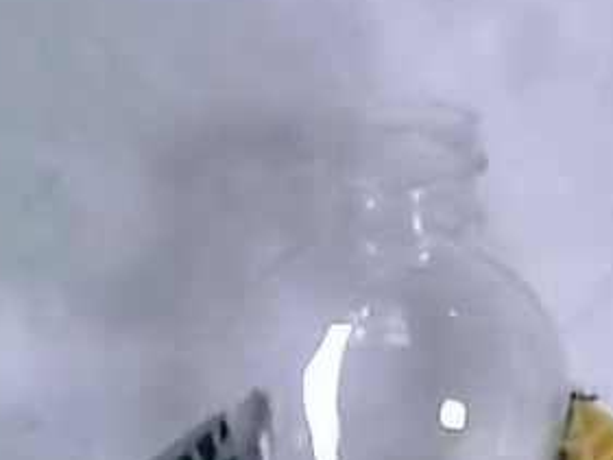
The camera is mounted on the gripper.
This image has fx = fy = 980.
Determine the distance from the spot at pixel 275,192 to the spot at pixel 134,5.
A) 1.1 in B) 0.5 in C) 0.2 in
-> A)
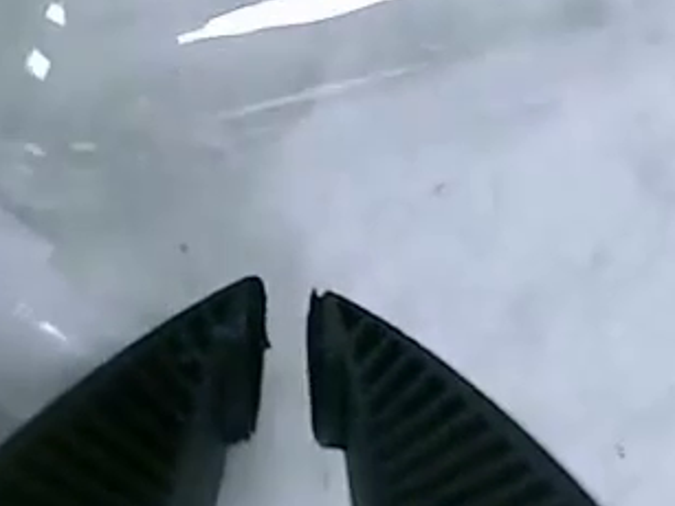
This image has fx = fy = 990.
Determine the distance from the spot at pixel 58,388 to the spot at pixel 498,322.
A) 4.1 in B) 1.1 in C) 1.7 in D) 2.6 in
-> D)
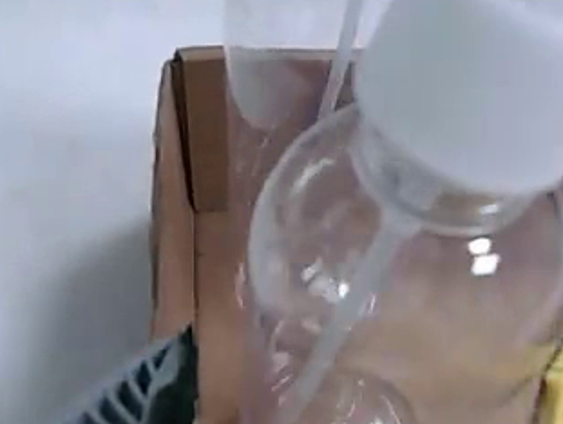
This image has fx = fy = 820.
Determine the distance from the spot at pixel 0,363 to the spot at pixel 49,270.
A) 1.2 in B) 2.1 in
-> A)
